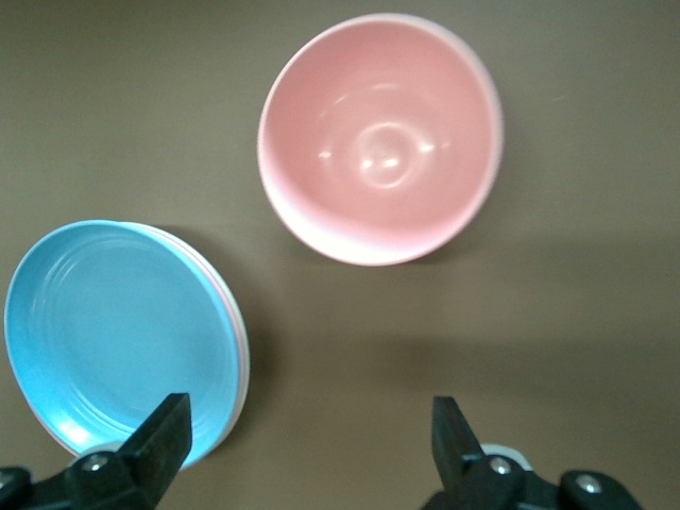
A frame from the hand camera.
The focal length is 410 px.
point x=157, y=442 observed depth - 4.8 inches.
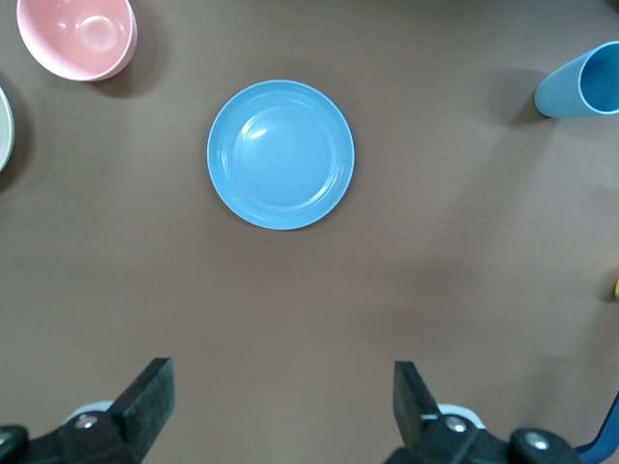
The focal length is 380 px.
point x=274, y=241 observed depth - 21.5 inches.
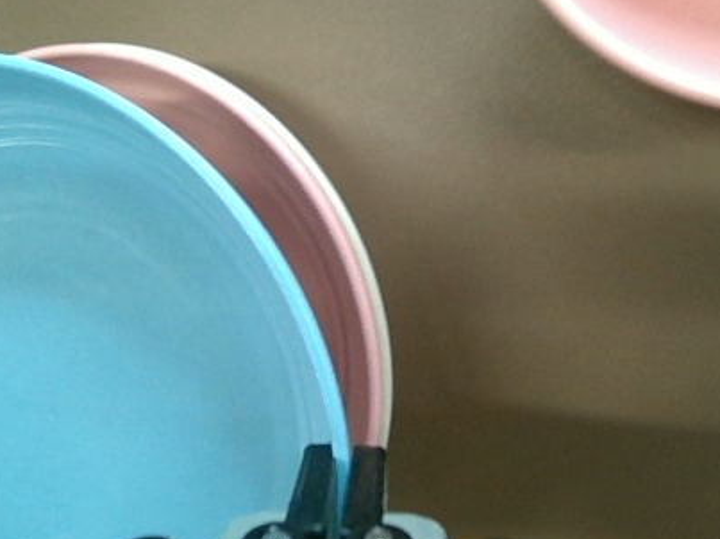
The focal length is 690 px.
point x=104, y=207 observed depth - 7.3 inches.
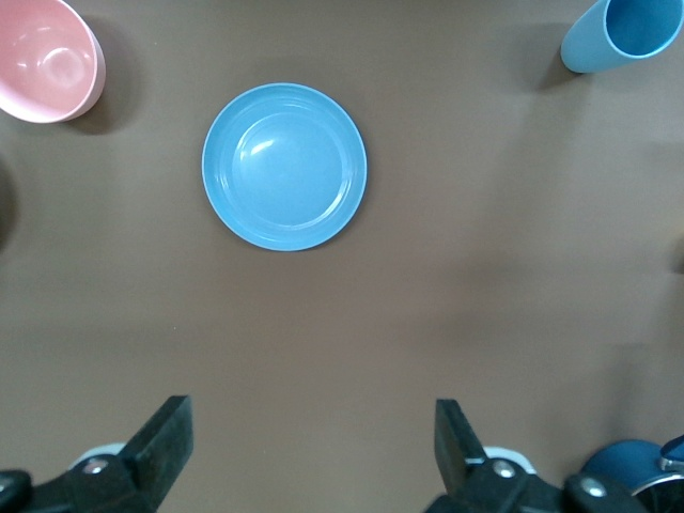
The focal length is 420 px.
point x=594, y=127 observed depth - 20.3 inches.
